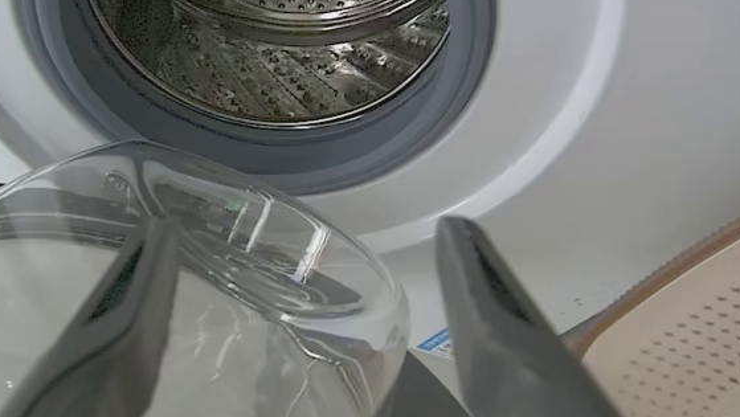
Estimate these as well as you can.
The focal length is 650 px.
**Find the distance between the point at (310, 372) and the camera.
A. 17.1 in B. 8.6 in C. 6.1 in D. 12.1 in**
D. 12.1 in

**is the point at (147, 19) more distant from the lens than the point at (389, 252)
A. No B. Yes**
B. Yes

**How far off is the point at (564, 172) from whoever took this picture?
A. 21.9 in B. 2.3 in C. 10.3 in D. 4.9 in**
A. 21.9 in

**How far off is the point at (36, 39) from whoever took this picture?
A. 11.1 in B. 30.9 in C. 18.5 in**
C. 18.5 in

